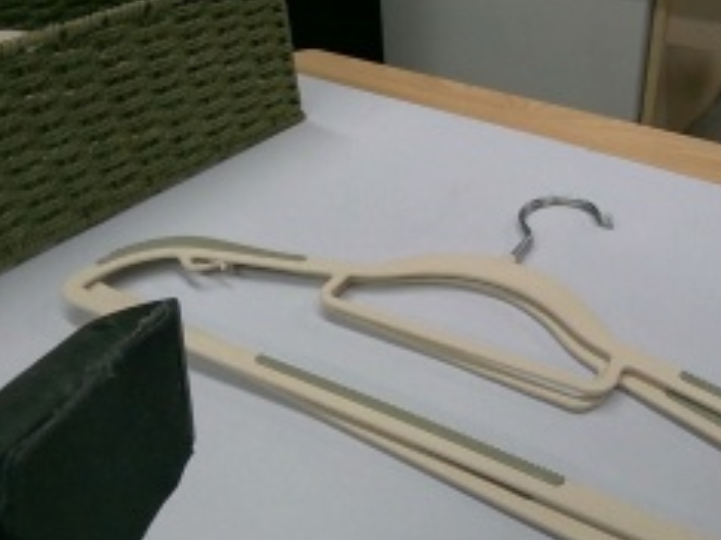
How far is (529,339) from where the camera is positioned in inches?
12.35

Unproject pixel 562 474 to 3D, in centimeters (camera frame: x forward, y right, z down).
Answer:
(25.1, 7.9, 7.9)

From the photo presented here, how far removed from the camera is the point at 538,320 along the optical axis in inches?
12.69

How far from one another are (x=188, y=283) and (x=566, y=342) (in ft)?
0.692

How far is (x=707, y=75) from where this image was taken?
1.681m

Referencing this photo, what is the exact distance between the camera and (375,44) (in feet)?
4.951

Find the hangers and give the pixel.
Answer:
(477, 375)

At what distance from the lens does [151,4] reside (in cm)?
42.8

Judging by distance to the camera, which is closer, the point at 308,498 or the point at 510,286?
the point at 308,498

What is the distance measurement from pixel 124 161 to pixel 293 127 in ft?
0.462

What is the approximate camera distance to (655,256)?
1.146ft

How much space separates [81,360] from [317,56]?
675mm

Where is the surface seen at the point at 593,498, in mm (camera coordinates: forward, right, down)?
(238, 87, 85)

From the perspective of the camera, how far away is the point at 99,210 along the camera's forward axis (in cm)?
45.0

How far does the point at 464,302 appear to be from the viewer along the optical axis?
1.123ft

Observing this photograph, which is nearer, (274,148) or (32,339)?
(32,339)

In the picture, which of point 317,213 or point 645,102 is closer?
point 317,213
